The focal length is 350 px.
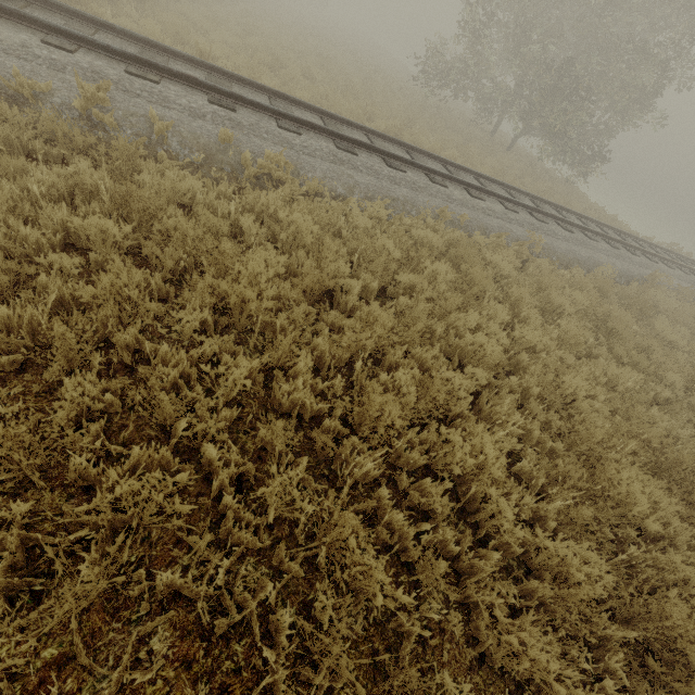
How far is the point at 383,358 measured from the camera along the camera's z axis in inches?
177

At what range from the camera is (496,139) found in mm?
22641

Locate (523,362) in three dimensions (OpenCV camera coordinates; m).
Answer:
(2.91, 0.24, 5.73)

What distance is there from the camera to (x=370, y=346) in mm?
4227

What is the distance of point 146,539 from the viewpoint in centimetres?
249

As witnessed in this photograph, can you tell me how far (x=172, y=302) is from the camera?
404 centimetres

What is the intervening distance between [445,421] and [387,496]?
158 cm

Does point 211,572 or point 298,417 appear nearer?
point 211,572

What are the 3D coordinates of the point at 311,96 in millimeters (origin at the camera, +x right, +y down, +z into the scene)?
(-1237, -8551, 11820)

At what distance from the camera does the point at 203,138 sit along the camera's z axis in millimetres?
6078

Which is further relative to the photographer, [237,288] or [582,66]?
[582,66]

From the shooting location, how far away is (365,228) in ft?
22.4

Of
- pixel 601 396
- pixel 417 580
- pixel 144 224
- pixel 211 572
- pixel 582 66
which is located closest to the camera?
pixel 211 572

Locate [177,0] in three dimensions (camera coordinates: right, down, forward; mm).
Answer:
(-6862, -14009, 14031)

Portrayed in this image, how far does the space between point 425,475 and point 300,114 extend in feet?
29.7

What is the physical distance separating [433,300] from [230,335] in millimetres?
3713

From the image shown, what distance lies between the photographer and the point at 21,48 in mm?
5438

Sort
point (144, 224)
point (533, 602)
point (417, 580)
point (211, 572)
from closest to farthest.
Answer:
point (211, 572)
point (417, 580)
point (533, 602)
point (144, 224)

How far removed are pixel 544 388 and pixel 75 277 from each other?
6.34 m

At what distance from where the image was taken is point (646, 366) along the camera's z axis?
6.97 meters

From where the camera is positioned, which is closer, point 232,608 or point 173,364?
point 232,608

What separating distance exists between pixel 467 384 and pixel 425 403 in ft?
2.47
